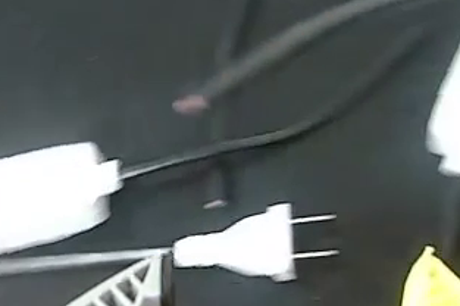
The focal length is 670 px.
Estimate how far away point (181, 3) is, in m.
0.291
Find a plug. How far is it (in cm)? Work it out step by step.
Pixel: (256, 246)
Endpoints: (246, 218), (266, 275)
Size in the image = sqrt((266 - 246)**2 + (275 - 218)**2) = 60 px
Real size ~ 2.0 cm
Depth = focal length * real size / size in the image = 670 * 2.0 / 60 = 22.3 cm
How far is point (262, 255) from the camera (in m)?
0.220
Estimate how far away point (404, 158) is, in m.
0.236
